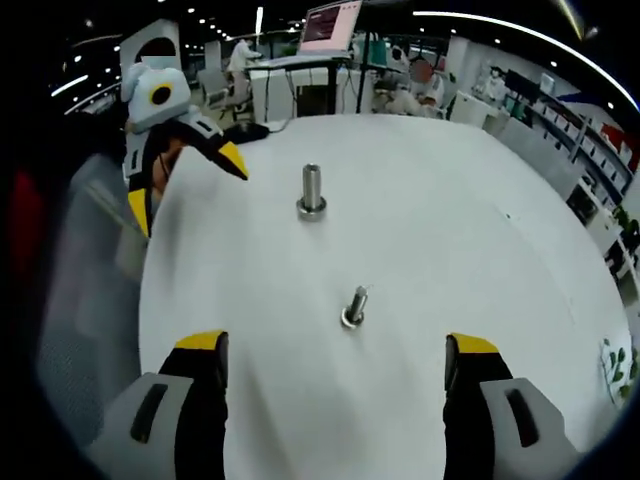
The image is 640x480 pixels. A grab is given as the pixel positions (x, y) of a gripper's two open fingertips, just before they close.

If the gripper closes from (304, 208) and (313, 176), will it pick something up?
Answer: Yes

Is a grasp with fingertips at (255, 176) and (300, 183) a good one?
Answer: No

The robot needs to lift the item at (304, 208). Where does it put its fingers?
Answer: [[282, 191], [341, 194]]

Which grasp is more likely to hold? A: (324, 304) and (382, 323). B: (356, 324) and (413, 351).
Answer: A

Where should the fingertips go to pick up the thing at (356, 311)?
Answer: [[330, 321], [379, 294]]

